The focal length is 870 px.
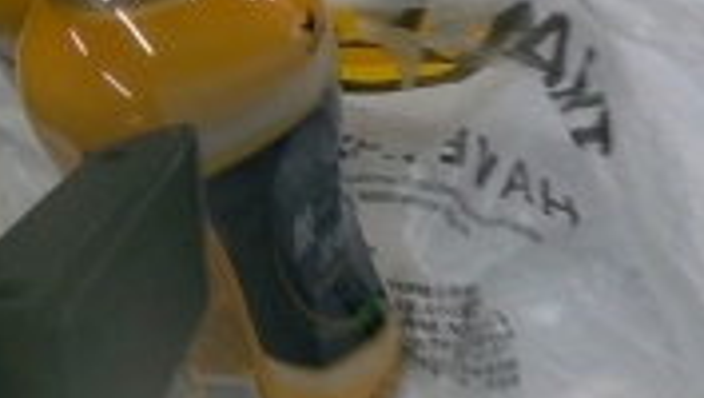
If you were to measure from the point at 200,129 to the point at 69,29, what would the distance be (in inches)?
1.08

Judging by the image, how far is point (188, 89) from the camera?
5.71 inches

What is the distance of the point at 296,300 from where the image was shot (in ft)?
0.608

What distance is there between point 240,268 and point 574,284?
0.390 feet

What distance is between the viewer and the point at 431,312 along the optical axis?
0.828 ft

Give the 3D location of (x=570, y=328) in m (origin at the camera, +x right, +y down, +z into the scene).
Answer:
(0.063, 0.037, 0.245)

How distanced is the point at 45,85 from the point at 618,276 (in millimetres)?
171

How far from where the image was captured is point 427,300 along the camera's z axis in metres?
0.255

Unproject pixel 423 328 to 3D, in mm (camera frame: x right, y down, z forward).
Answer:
(21, 36, 250)

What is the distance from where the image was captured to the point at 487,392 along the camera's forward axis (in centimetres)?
23.7

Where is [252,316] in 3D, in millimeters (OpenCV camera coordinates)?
(-20, 24, 185)

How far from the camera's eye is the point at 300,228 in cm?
17.5

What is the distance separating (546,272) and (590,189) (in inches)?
1.21

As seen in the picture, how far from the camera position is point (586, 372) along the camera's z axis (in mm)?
236

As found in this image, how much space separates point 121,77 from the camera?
0.145 m

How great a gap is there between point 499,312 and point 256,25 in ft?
0.440

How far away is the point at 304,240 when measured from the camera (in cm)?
17.7
